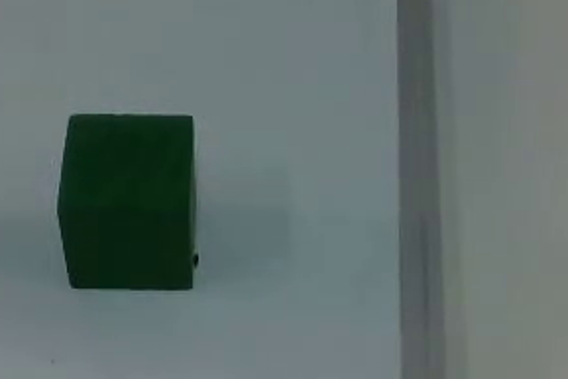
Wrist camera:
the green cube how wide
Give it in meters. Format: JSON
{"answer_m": 0.050}
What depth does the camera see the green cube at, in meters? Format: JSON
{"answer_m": 0.438}
